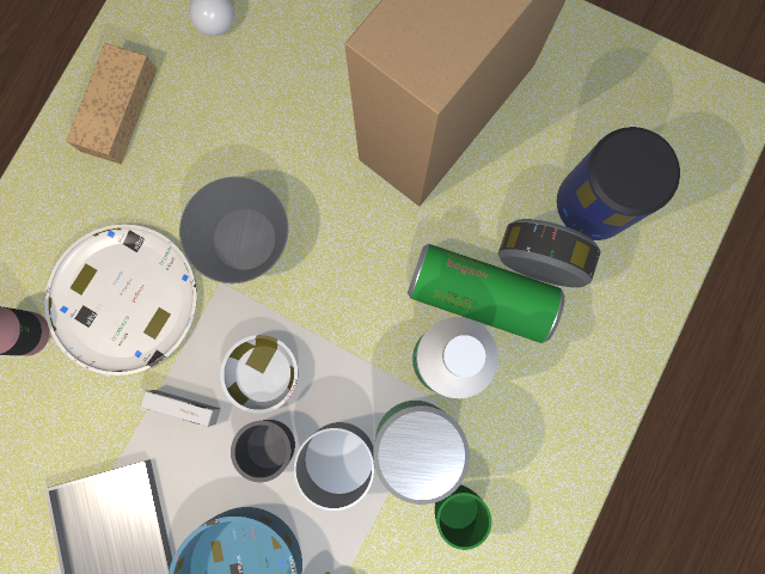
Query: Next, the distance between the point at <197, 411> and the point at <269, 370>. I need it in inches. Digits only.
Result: 2.9
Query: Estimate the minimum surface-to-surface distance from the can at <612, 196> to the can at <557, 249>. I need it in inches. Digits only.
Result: 0.7
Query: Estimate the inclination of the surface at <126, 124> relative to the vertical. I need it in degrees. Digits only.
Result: 1
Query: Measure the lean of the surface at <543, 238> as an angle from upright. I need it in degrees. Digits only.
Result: 69
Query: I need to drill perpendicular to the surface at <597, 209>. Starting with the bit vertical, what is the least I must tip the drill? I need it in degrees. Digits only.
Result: 90
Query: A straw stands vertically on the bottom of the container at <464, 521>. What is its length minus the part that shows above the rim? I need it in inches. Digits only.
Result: 2.2
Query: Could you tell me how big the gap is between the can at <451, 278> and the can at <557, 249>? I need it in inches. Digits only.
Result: 0.2
